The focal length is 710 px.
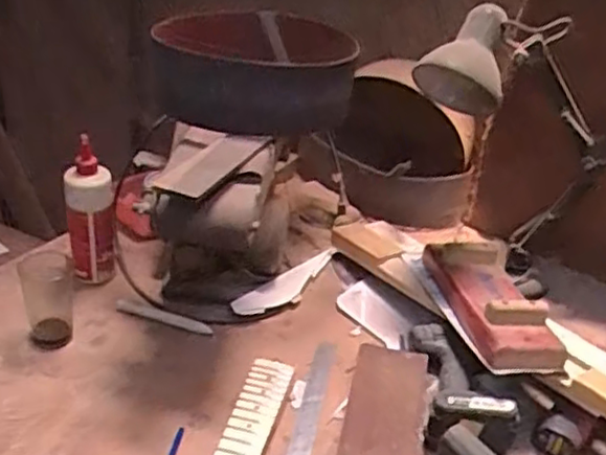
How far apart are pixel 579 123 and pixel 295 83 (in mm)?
413

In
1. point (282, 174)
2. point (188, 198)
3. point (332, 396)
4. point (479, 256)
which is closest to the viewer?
point (188, 198)

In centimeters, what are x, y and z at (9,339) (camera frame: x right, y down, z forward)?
(-40.3, 15.4, 96.3)

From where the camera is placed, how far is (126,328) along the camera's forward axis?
1014 millimetres

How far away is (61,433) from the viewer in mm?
859

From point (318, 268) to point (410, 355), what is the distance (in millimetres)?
247

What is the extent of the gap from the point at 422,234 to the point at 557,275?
0.237 metres

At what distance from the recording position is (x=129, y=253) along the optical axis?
3.786 feet

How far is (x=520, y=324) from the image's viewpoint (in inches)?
34.85

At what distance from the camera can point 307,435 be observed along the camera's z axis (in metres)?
0.881

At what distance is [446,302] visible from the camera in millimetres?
1013

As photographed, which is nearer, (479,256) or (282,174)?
(479,256)

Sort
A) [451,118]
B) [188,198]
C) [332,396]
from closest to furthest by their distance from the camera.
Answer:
[188,198]
[332,396]
[451,118]

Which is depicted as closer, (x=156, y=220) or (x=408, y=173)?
(x=156, y=220)

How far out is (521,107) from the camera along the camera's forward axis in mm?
1205

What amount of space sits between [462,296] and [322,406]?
0.253 metres

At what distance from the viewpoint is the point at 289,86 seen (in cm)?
96.4

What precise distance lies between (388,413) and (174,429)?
0.270m

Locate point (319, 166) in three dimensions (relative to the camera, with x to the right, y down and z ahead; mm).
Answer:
(34, -122, 1420)

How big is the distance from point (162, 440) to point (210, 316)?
23.0 cm

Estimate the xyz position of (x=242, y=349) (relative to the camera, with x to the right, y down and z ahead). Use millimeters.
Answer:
(-85, 172, 986)

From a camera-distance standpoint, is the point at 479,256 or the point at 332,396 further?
the point at 479,256

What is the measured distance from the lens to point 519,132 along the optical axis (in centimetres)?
121.4
